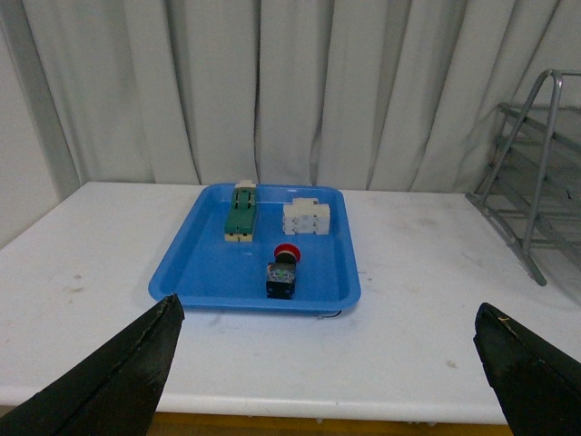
### Fingertips: closer than 0.25 m to the blue tray near column 195, row 273? True or false?
false

### Give the horizontal offset in the image from the fingertips to the button near column 282, row 271.
left by 0.018 m

### How far should the end effector advance along its axis to be level with the button near column 282, row 271?
0.297 m

